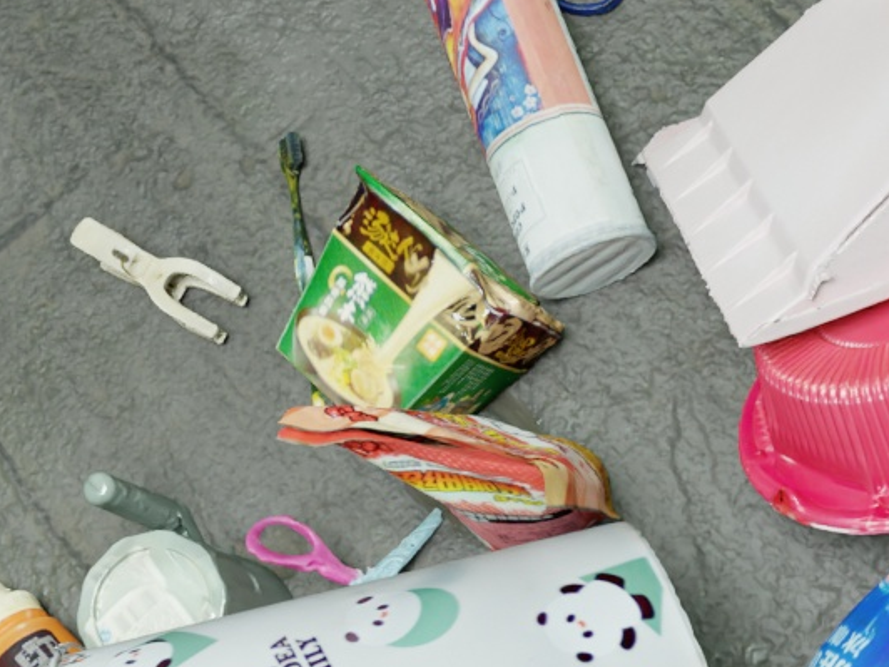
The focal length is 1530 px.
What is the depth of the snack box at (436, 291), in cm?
80.9
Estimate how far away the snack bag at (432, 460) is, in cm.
72.5
